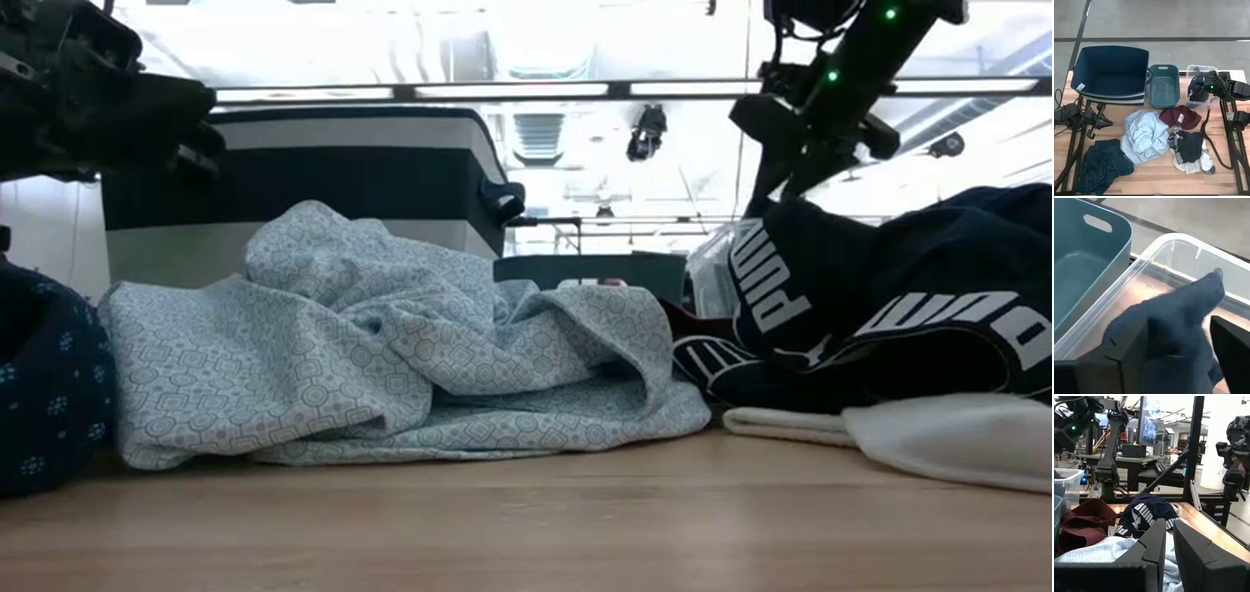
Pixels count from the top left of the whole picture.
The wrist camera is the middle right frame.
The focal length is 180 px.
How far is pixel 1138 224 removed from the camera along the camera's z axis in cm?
177.3

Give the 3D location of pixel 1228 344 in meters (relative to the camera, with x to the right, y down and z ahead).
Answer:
(0.037, 0.023, 0.083)

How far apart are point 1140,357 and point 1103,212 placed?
11.20 inches

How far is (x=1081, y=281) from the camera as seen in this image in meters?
0.362

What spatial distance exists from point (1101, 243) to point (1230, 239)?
168.5 cm

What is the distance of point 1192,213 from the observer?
1.906 metres

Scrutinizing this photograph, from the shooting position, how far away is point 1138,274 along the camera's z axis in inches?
7.75

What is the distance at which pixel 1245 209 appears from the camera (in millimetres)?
1985

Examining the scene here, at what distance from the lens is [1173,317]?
10.0 cm

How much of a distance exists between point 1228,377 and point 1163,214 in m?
2.017

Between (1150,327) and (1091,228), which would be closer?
(1150,327)

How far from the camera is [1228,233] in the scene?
5.789 feet

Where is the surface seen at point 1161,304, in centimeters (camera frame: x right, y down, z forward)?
(0.6, 0.5, 10.4)

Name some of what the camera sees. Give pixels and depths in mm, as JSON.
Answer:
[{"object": "dark navy cloth", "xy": [1178, 334], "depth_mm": 98}]

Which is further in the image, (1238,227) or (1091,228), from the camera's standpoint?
(1238,227)

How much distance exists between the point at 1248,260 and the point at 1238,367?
5.814 ft

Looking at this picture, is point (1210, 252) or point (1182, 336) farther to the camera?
point (1210, 252)

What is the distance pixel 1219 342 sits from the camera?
0.091 meters
